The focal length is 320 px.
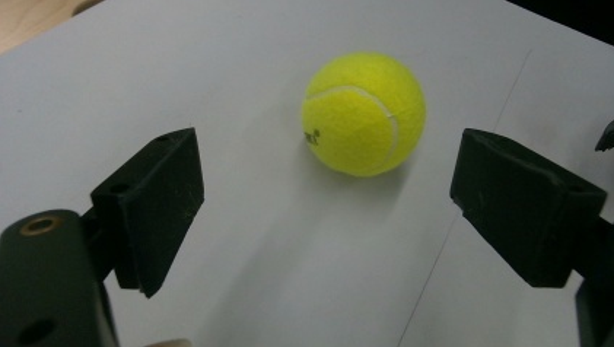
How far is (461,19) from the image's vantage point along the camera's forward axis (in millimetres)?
291

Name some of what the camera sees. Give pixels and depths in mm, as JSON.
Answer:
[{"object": "tennis ball", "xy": [363, 112], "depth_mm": 145}]

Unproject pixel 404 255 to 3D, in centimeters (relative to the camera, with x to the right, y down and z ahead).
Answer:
(5.4, 4.5, 17.3)

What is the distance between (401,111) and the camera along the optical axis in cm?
14.7

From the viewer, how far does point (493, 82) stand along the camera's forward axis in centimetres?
25.3

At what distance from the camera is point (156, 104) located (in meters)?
0.205

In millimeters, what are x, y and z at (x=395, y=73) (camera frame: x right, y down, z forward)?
(42, -48, 150)

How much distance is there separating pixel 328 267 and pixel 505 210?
0.332 ft

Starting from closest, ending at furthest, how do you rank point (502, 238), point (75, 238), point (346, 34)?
point (75, 238)
point (502, 238)
point (346, 34)

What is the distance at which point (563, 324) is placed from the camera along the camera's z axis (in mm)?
166

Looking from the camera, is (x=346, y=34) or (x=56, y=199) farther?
(x=346, y=34)

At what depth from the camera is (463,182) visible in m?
0.095

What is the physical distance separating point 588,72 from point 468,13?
11.4 centimetres

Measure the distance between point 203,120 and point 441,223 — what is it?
15.9 cm

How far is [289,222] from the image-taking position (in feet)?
0.573

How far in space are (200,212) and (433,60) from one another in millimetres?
215

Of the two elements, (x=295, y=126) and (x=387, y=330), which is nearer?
(x=387, y=330)

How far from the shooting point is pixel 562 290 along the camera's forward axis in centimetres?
17.4
